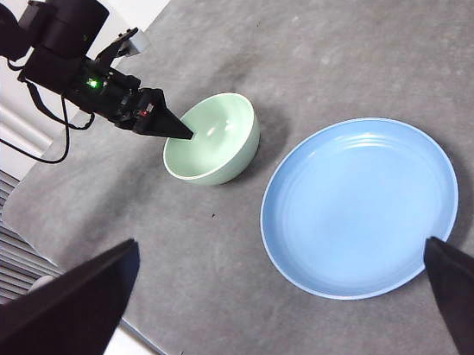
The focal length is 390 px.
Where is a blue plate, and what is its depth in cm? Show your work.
Location: (357, 196)
Endpoints: (297, 286), (419, 129)
Size in pixels = √((419 − 297)² + (286 − 129)²) = 199 px
Actual size ≈ 19.4 cm
Depth = focal length × actual size / size in pixels = 390 × 19.4 / 199 = 38.0 cm
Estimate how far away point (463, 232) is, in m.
0.347
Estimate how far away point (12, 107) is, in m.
1.205
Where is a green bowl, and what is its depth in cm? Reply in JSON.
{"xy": [221, 148], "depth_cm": 54.1}
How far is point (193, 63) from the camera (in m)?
0.702
